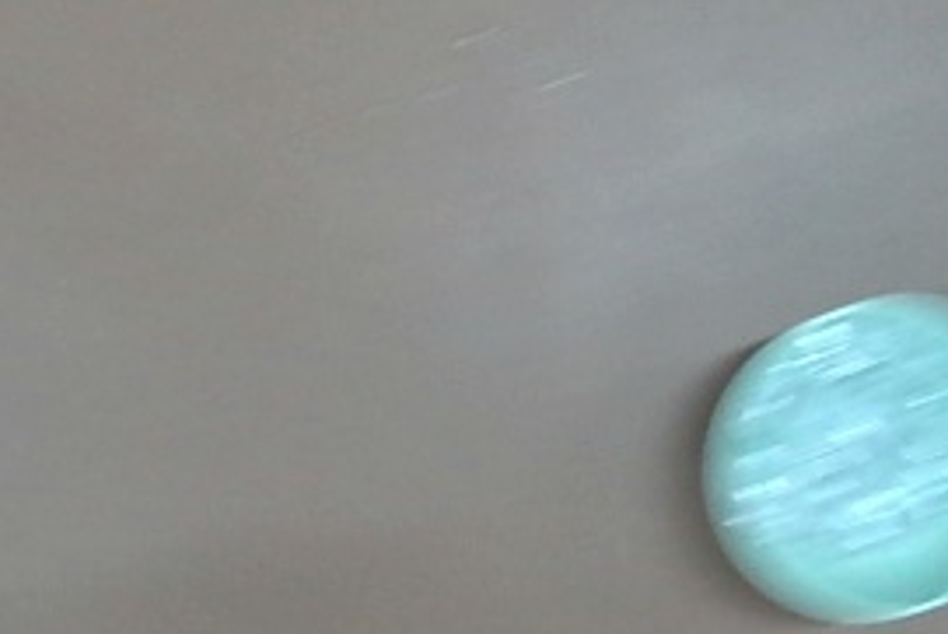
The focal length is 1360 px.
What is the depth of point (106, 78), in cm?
61.8
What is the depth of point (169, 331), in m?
0.625
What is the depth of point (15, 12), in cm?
61.6
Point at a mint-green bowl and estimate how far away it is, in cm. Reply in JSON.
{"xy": [886, 453], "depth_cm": 60.1}
